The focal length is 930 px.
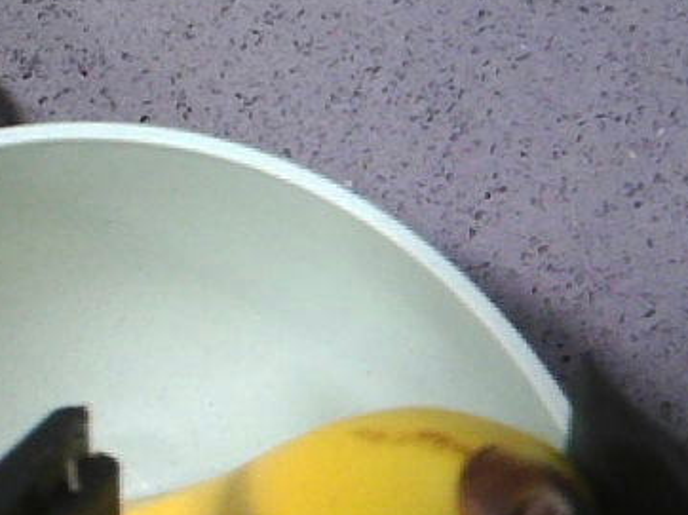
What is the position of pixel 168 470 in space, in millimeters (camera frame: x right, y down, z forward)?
(-43, 52, 232)

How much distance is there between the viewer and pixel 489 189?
0.262 meters

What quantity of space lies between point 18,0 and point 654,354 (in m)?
0.218

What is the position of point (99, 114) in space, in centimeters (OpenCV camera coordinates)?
(-7.4, -4.3, 27.9)

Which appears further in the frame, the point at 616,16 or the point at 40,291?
the point at 616,16

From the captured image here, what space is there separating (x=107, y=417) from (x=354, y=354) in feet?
0.233

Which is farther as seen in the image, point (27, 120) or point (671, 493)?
point (27, 120)

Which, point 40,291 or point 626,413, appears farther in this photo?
point 40,291

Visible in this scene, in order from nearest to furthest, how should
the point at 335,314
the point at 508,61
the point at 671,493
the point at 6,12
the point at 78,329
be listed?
the point at 671,493 < the point at 335,314 < the point at 78,329 < the point at 508,61 < the point at 6,12

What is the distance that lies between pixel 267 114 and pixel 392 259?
0.126 meters

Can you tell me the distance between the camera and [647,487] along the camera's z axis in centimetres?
9.2

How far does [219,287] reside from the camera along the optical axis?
0.665 feet

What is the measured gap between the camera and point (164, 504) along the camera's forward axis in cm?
16.5

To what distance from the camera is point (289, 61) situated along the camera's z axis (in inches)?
11.03

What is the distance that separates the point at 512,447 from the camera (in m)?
0.112

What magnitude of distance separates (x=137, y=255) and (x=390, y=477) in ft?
0.334

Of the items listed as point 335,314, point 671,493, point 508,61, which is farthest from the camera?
point 508,61

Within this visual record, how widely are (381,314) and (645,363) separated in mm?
97

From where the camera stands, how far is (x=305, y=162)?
26.9 cm

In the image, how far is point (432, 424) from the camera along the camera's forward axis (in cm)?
12.0

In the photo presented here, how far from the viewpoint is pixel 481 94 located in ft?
0.889

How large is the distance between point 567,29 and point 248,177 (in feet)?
0.478

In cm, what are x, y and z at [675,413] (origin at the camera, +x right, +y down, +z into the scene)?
(8.2, 3.9, 23.9)
